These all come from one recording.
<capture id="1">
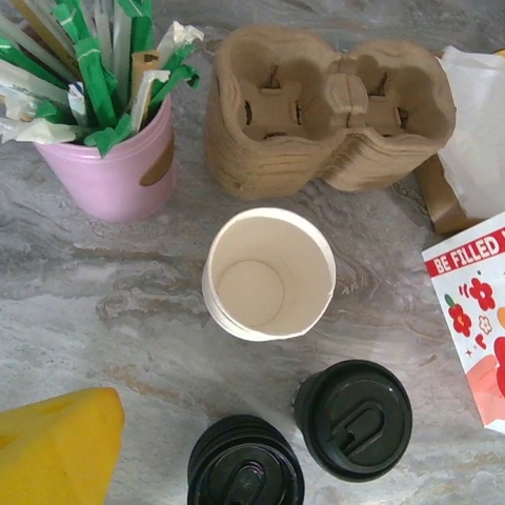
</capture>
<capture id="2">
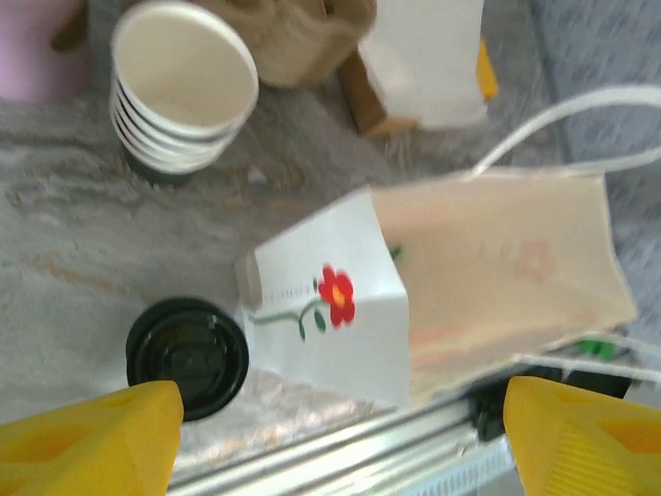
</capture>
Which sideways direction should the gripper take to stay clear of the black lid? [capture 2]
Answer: right
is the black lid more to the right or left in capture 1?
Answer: right
